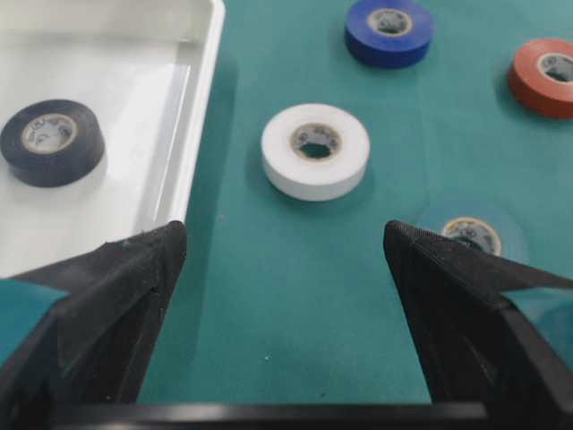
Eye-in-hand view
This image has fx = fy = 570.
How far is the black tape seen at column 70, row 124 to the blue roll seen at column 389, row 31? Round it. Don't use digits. Eleven inches.
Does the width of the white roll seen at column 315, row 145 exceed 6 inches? No.
